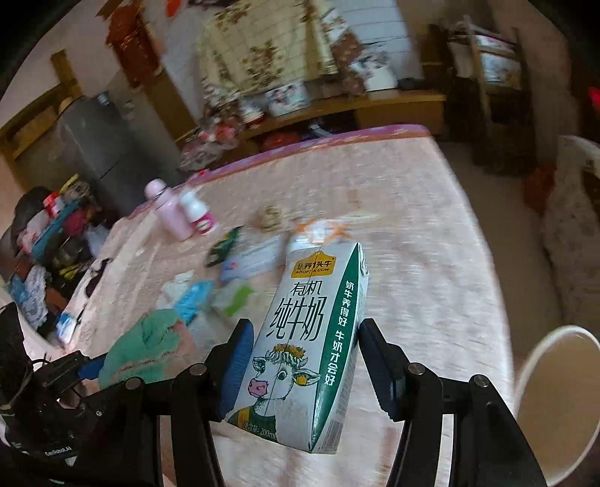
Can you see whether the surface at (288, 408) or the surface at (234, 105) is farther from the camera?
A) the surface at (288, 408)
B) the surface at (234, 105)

B

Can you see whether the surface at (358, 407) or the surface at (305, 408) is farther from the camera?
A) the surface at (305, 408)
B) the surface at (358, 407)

B

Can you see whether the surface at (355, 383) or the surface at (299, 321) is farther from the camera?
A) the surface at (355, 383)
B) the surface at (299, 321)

A

